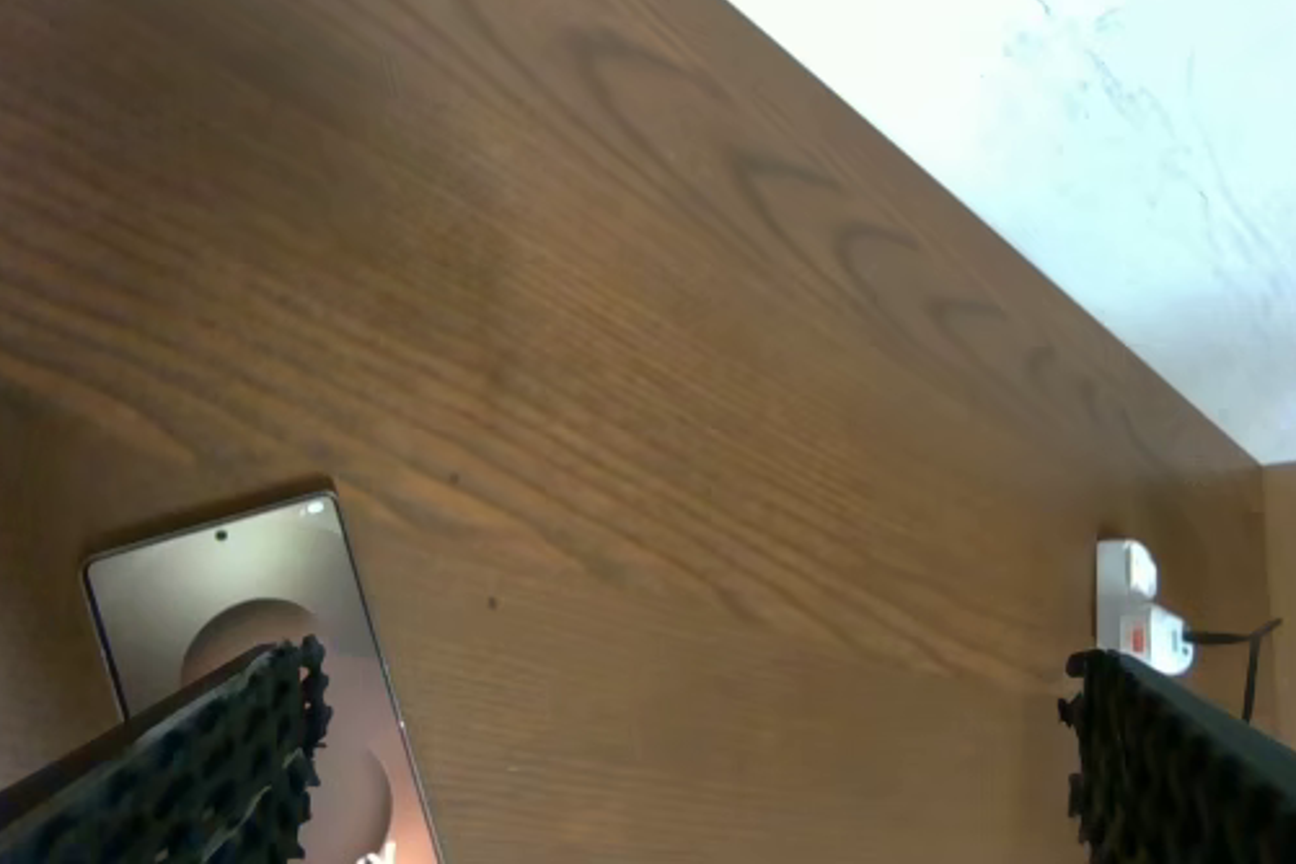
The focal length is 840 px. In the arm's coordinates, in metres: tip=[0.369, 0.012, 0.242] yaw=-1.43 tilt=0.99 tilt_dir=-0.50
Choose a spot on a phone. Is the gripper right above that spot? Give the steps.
Phone: at (236, 583)
Spot straight below the gripper: (207, 652)
Offset right in the picture ~ 0.005 m
Offset up in the picture ~ 0.022 m
Picture right, in the arm's axes = (cos(yaw), sin(yaw)) = (cos(-1.43), sin(-1.43)) = (0.140, -0.990)
Picture up, in the arm's axes = (-sin(yaw), cos(yaw)) = (0.990, 0.140)
Move = offset right * picture right + offset up * picture up = 0.005 * (0.140, -0.990) + 0.022 * (0.990, 0.140) = (0.022, -0.002) m
Goal = tip + move = (0.369, 0.012) + (0.022, -0.002) = (0.391, 0.010) m
Length of the move = sqrt(0.022**2 + (-0.002)**2) = 0.022 m
Lined up (within 0.02 m)? 0.022 >= 0.02, so no
